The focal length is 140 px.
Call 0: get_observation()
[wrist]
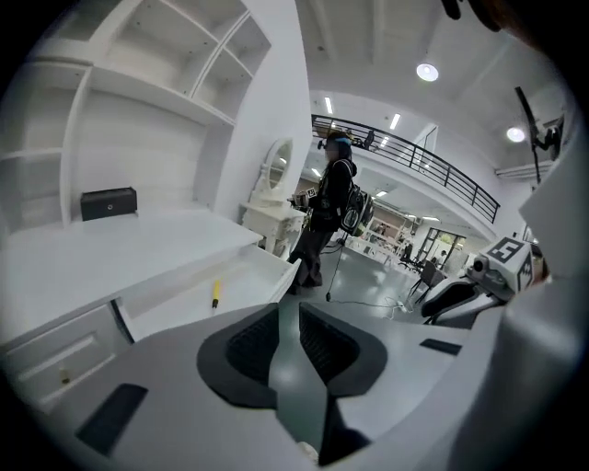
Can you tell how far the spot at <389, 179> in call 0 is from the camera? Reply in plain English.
The camera is separated from the spot at <389, 179> in call 0 by 3.42 metres.

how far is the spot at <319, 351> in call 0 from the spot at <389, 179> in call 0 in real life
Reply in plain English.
The Euclidean distance from the spot at <389, 179> in call 0 to the spot at <319, 351> in call 0 measures 4.68 metres.

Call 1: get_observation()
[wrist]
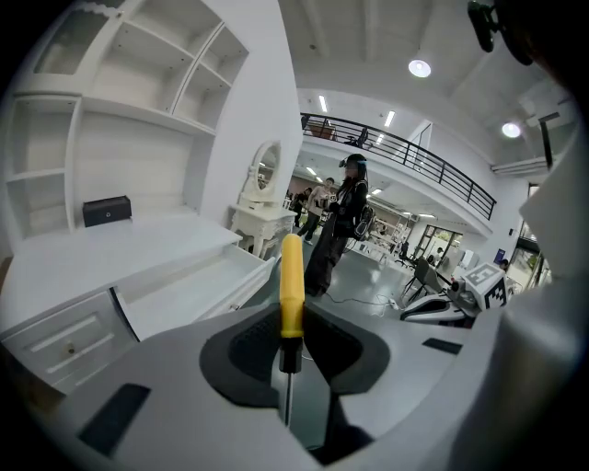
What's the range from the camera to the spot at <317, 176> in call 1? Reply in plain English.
Along the camera's viewing axis, the spot at <317, 176> in call 1 is 5.35 metres out.

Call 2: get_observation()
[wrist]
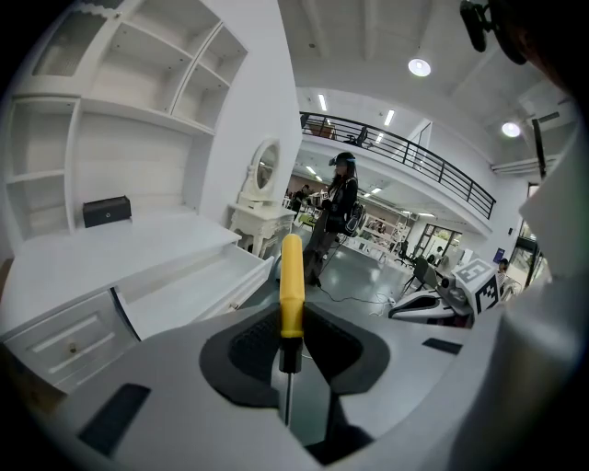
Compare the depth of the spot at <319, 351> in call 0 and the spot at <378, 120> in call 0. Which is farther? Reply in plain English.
Given the spot at <319, 351> in call 0 and the spot at <378, 120> in call 0, the farther one from the lens is the spot at <378, 120> in call 0.

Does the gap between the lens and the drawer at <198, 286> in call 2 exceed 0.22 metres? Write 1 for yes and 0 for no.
1

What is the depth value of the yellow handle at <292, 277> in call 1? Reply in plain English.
Measured from the camera, the yellow handle at <292, 277> in call 1 is 0.12 metres away.

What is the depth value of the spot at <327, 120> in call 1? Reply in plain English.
The distance between the lens and the spot at <327, 120> in call 1 is 3.46 metres.

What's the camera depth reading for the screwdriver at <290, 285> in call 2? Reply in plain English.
From the look of it, the screwdriver at <290, 285> in call 2 is 0.11 metres from the camera.

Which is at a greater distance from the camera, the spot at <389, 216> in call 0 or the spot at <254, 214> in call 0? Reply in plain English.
When the spot at <389, 216> in call 0 and the spot at <254, 214> in call 0 are compared by camera distance, the farther is the spot at <389, 216> in call 0.

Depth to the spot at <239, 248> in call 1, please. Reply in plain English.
The distance between the lens and the spot at <239, 248> in call 1 is 0.68 metres.

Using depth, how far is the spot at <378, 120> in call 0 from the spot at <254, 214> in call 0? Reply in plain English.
The vector from the spot at <378, 120> in call 0 to the spot at <254, 214> in call 0 has a length of 6.18 metres.

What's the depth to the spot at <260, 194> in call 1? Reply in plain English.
From the look of it, the spot at <260, 194> in call 1 is 1.64 metres from the camera.

